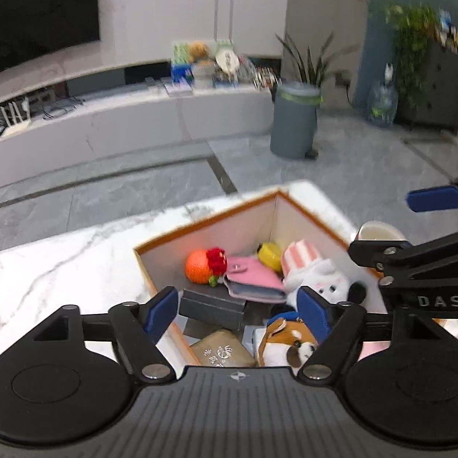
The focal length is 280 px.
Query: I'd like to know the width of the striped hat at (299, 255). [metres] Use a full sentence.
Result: To fit around the striped hat at (299, 255), the fingers should spread 0.048 metres.
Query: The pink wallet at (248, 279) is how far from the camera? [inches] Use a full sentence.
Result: The estimated depth of the pink wallet at (248, 279) from the camera is 12.9 inches.
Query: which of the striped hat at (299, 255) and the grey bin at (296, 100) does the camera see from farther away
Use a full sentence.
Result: Between the striped hat at (299, 255) and the grey bin at (296, 100), the object deeper in the scene is the grey bin.
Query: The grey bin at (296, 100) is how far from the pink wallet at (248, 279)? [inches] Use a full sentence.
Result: The 3D distance between the pink wallet at (248, 279) and the grey bin at (296, 100) comes to 47.0 inches.
